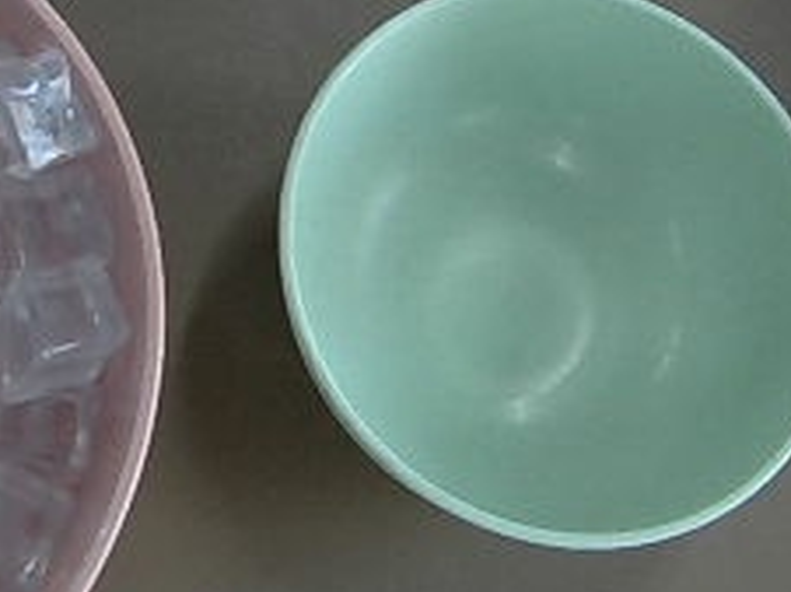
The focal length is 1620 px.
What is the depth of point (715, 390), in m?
0.388
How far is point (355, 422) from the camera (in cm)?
35.2
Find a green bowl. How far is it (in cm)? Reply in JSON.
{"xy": [561, 257], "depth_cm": 41.7}
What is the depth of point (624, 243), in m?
0.414
